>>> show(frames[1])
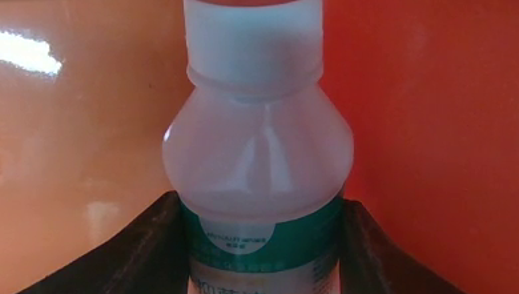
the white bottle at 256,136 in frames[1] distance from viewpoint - 11.0cm
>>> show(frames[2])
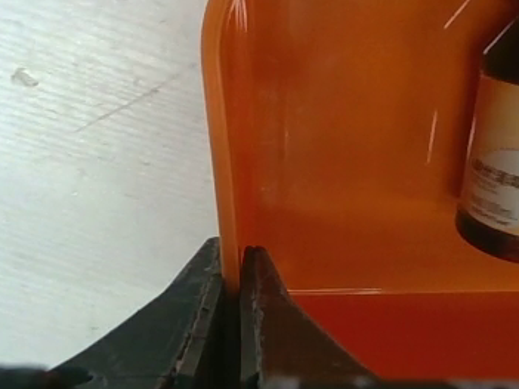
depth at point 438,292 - 25.0cm
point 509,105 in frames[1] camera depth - 8.7cm
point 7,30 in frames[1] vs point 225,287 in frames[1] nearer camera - point 225,287 in frames[1]
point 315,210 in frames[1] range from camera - 11.9cm
